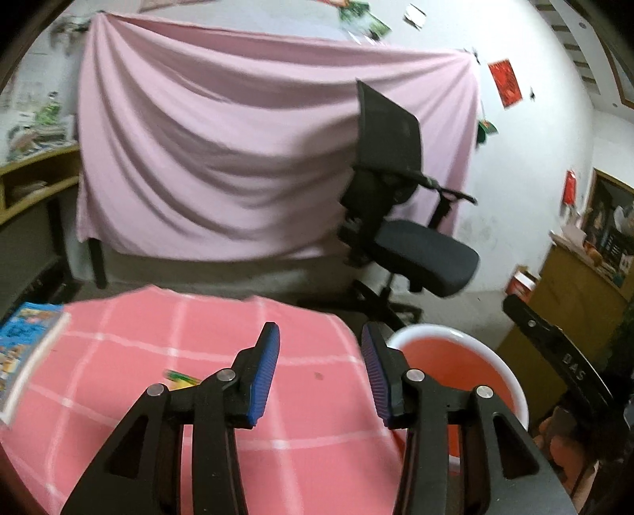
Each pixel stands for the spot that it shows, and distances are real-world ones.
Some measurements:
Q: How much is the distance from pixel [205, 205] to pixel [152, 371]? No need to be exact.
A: Roughly 77 centimeters in a straight line.
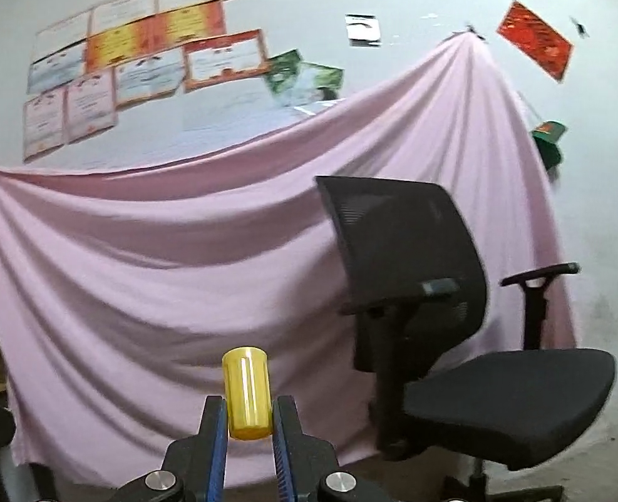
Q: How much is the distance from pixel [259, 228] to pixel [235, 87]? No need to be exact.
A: Roughly 49 centimeters in a straight line.
